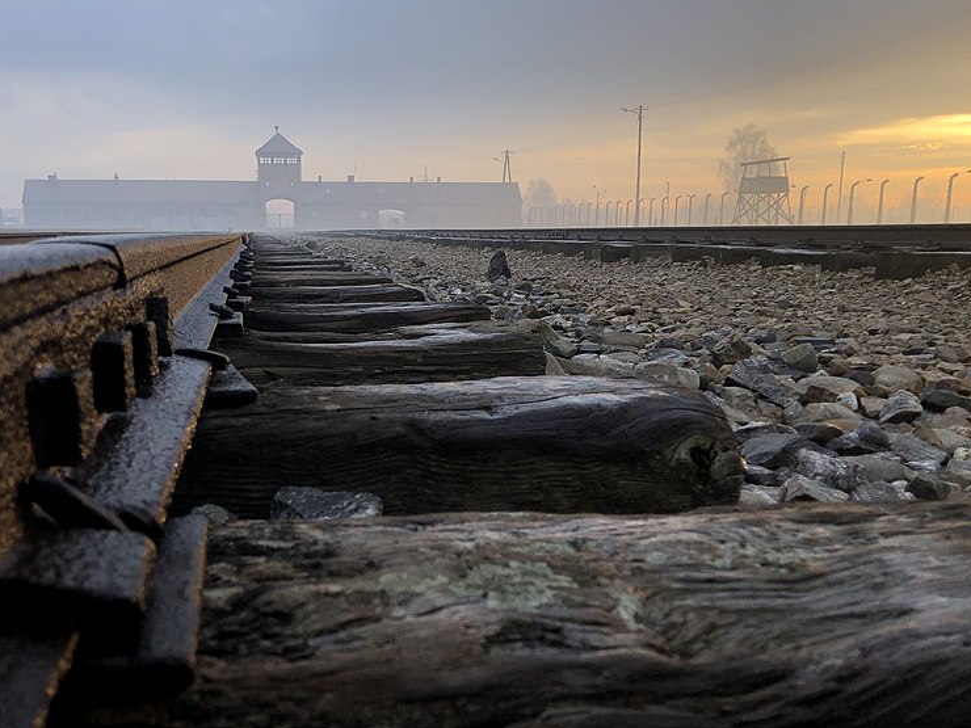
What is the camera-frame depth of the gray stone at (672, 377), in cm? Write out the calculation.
Opposite edges: (635, 368), (700, 382)
True span across the view: about 25.5 cm
Span in the image = sqrt((700 - 635)^2 + (382 - 368)^2) = 66 px
Focal length: about 900 px
Depth = focal length * true span / span in the image = 900 * 25.5 / 66 = 347.7 cm
